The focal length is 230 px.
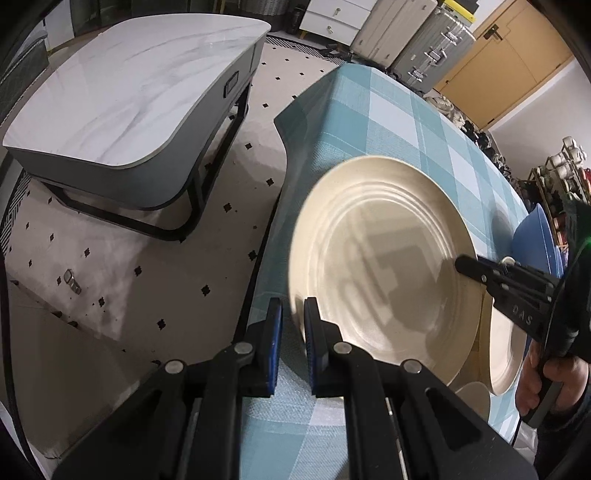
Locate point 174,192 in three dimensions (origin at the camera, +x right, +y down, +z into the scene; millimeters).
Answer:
(-204, -90, 343)

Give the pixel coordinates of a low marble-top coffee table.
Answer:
(122, 92)

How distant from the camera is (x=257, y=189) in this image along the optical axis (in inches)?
24.95

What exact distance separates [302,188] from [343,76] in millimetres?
195

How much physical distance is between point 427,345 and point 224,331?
1.539ft

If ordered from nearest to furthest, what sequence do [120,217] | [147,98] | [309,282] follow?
[309,282]
[147,98]
[120,217]

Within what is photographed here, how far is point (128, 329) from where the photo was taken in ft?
1.407

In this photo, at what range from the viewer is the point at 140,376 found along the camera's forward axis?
1.322 ft

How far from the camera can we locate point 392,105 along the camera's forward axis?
9.64 inches

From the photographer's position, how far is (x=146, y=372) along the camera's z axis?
1.352 feet

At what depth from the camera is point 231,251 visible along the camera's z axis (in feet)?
1.855

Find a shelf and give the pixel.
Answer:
(565, 173)

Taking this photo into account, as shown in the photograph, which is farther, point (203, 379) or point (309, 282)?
point (309, 282)

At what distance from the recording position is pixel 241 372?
68 mm

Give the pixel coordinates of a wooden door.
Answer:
(517, 55)

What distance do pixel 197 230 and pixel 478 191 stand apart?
2.022ft

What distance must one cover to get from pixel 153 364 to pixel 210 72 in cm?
63.8

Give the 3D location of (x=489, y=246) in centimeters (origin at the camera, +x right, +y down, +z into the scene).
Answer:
(28.1, 0.1, 23.6)

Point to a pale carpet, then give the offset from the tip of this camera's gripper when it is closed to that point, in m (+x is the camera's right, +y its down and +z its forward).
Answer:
(122, 254), offset (-0.450, -0.011, 0.341)

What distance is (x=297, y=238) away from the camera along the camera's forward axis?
0.133m

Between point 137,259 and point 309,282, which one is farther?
point 137,259
